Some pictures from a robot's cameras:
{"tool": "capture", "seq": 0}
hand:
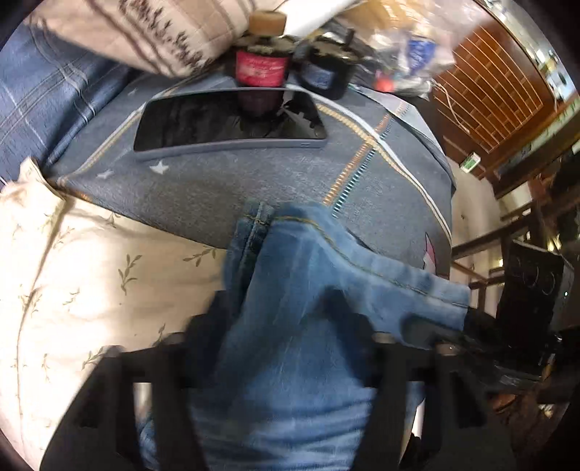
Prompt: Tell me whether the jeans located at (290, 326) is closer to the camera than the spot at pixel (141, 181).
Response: Yes

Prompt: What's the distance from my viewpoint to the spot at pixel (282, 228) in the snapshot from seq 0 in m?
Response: 0.126 metres

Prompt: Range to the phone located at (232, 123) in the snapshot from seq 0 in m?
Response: 0.169 metres

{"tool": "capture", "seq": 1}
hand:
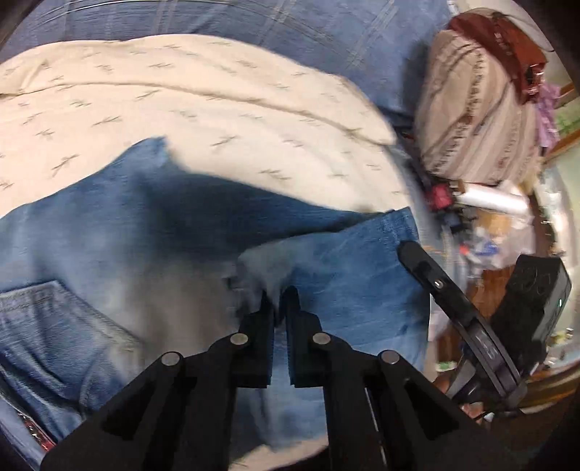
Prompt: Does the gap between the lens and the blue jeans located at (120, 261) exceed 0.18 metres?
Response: No

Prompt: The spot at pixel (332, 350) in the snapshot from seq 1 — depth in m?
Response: 0.071 metres

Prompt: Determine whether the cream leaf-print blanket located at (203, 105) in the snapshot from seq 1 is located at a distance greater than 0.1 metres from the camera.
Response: Yes

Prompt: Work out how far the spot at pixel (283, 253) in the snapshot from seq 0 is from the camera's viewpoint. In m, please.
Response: 0.120 metres

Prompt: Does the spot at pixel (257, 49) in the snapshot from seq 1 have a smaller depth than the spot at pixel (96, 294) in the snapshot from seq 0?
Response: No

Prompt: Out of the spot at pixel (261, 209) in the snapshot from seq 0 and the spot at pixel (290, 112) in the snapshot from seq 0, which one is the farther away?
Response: The spot at pixel (290, 112) in the snapshot from seq 0

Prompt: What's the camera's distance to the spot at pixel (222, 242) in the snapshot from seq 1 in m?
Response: 0.139 metres

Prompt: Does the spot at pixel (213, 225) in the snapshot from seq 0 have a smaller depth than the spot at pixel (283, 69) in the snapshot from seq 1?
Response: Yes

